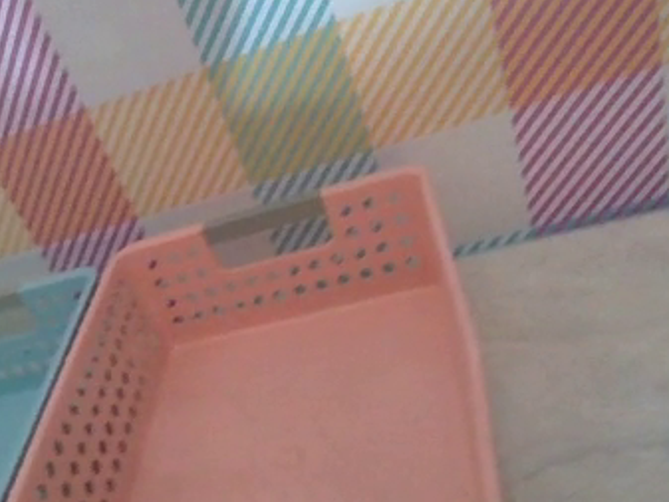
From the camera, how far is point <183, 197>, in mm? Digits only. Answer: 556
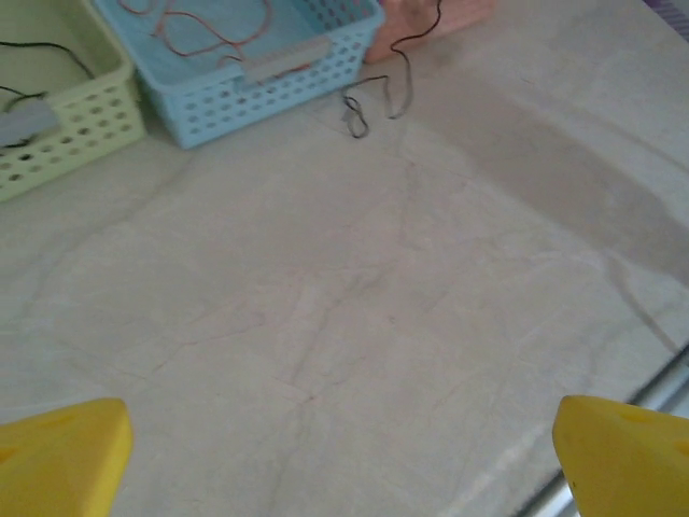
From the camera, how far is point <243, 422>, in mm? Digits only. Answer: 298
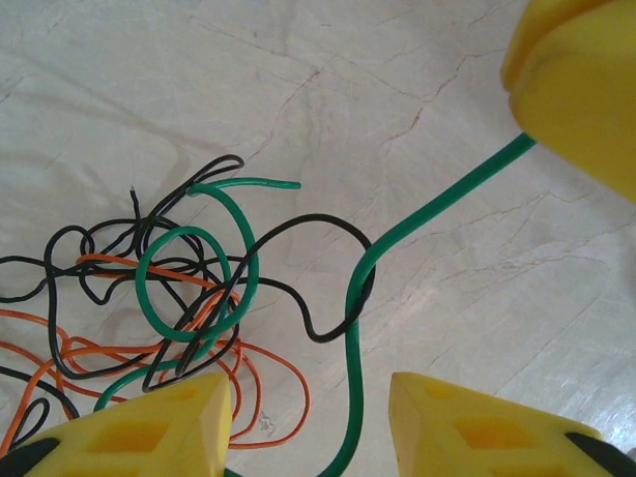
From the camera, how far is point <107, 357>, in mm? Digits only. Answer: 158
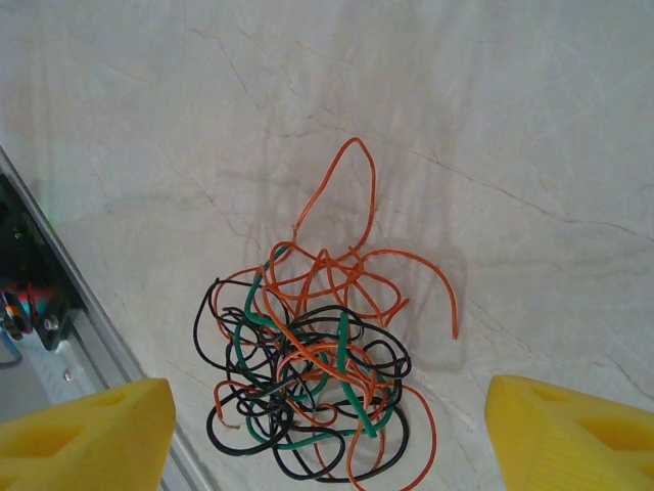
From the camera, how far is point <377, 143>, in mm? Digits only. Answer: 199
